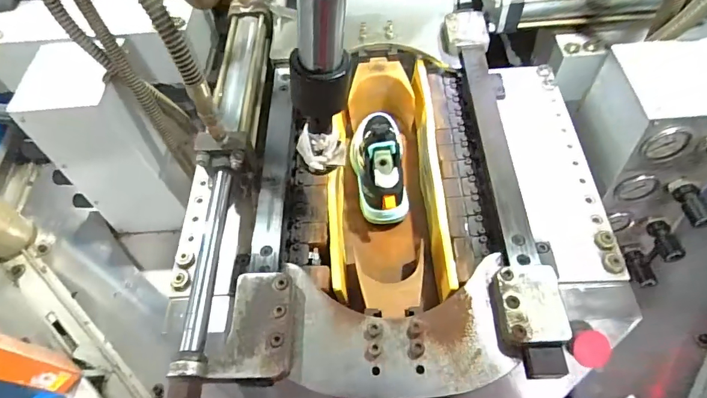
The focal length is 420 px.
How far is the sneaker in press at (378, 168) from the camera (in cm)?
64.7
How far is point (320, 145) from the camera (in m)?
0.46
